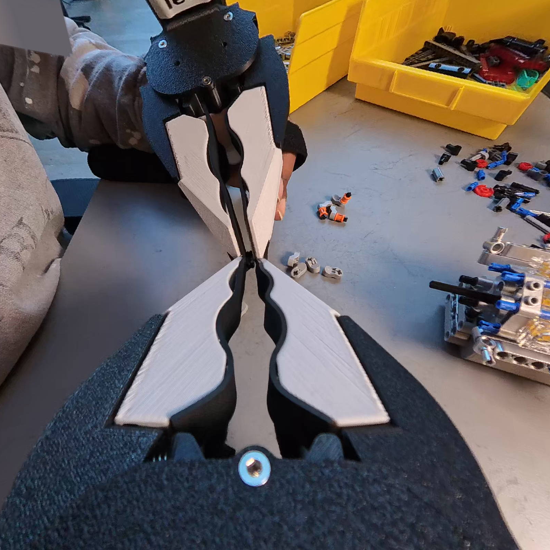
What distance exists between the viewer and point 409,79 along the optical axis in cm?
35.5

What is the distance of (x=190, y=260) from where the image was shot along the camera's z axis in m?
0.242

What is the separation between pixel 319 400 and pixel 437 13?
26.26 inches

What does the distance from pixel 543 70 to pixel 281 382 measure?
2.017ft

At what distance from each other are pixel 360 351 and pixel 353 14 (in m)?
0.474

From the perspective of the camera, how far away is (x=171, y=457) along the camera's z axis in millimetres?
55

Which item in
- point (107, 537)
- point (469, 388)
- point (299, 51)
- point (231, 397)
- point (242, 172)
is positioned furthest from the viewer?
point (299, 51)

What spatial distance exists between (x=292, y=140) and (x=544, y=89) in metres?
0.464

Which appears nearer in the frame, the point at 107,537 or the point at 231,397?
the point at 107,537

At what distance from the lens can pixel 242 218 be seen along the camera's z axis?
0.888 feet

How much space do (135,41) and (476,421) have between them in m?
3.864

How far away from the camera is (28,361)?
0.184m

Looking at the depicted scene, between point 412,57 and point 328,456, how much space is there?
60.7cm

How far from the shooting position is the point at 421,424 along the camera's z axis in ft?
0.210

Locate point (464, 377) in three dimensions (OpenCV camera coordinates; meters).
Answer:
(0.122, 0.068, 0.188)

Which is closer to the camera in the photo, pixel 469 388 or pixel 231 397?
pixel 231 397

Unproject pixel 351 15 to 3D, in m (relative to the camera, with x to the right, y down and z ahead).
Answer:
(0.094, -0.328, 0.384)

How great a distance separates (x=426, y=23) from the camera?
48.1cm

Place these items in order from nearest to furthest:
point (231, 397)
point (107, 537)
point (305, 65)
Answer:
1. point (107, 537)
2. point (231, 397)
3. point (305, 65)

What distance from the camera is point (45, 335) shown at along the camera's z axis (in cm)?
19.6

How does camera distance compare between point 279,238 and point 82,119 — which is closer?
point 279,238

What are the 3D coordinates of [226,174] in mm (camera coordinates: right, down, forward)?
(-39, -77, 218)

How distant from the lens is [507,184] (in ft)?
1.012
